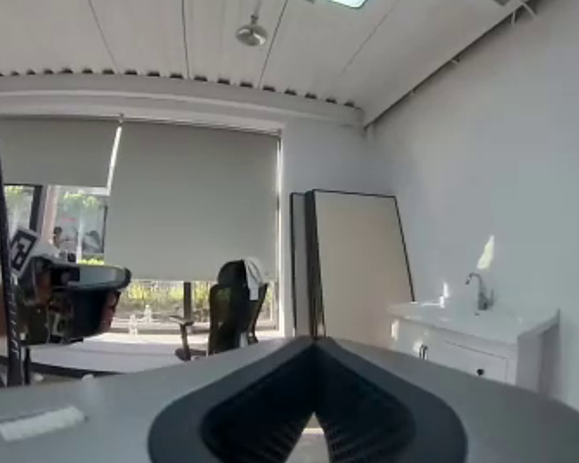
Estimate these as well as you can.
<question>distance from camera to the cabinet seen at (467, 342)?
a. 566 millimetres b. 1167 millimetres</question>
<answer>b</answer>
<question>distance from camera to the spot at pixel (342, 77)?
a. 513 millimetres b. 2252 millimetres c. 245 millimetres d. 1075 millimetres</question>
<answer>b</answer>
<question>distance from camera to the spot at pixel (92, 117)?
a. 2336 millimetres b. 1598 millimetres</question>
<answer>a</answer>
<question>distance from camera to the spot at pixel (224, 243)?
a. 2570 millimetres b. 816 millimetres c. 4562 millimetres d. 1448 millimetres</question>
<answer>a</answer>
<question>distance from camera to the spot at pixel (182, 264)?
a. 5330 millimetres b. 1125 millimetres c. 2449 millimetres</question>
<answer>c</answer>
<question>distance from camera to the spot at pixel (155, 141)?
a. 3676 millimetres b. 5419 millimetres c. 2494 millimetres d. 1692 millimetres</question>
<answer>c</answer>
